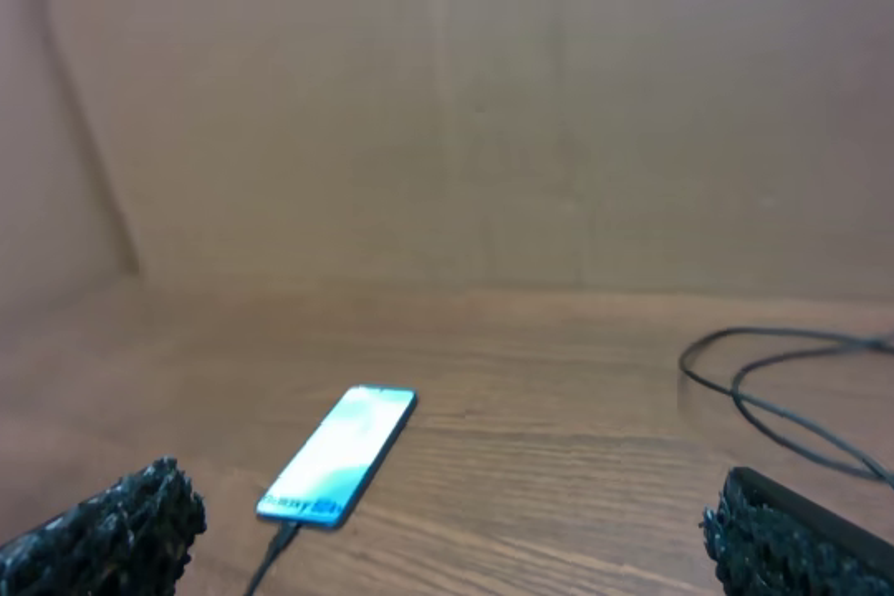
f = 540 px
Forward gap along the gripper's axis between gripper tips and the phone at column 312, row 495? Tell me briefly.
23.3 cm from the fingertips.
Relative to my gripper, is the phone on the left or the right? Tell me briefly.
My answer: left.
